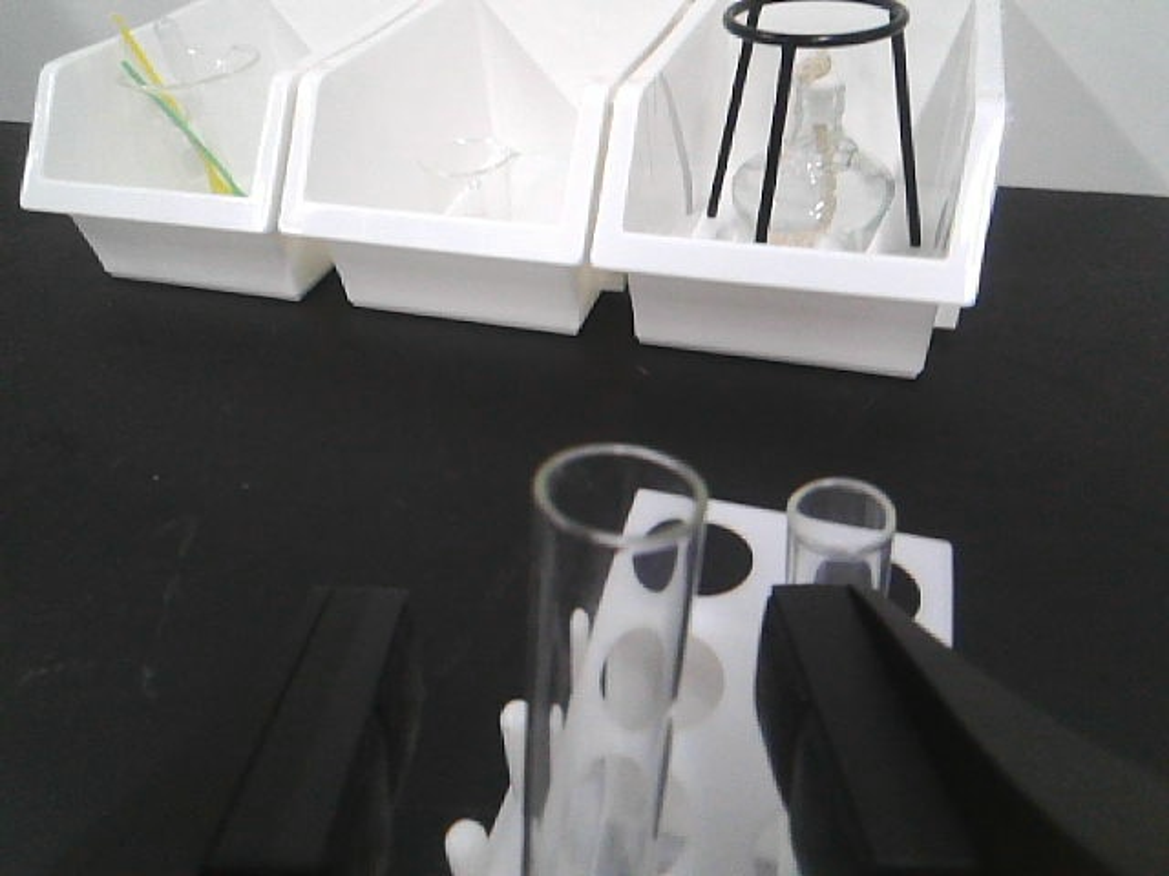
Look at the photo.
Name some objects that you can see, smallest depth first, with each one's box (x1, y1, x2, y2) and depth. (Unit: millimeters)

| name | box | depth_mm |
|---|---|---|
| clear glass beaker | [522, 443, 707, 876] | 107 |
| clear glass beaker | [785, 476, 897, 595] | 140 |
| white plastic bin | [592, 0, 1005, 378] | 376 |
| clear glass alcohol lamp | [732, 53, 893, 252] | 437 |
| white plastic bin | [20, 0, 409, 299] | 503 |
| yellow plastic stick | [111, 13, 243, 195] | 538 |
| white plastic bin | [279, 0, 681, 334] | 582 |

